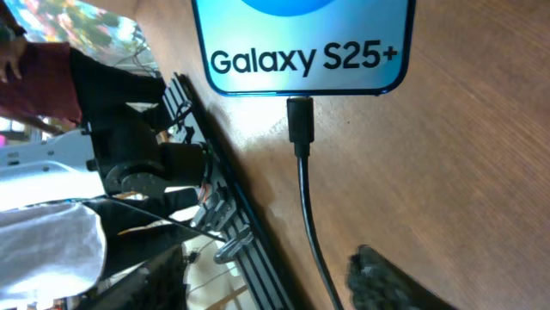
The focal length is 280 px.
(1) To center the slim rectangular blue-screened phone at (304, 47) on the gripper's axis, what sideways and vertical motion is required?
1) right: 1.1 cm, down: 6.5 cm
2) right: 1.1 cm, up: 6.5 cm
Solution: 2
